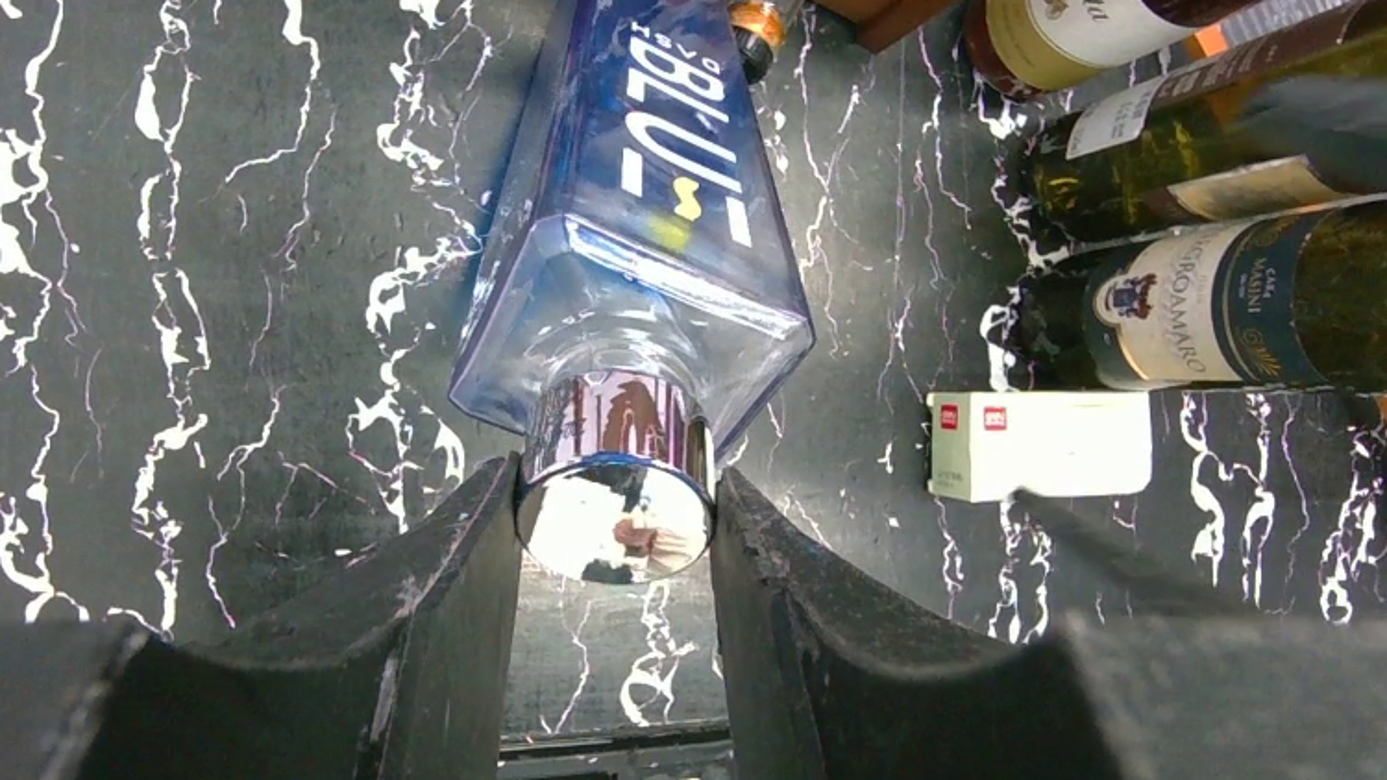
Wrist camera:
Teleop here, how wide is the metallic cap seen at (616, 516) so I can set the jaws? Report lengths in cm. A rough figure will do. 3 centimetres
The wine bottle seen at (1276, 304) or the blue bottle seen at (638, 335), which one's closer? The blue bottle
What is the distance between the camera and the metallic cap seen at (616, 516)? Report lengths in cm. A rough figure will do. 13 centimetres
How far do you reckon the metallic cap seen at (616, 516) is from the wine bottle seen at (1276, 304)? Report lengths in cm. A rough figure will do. 31 centimetres
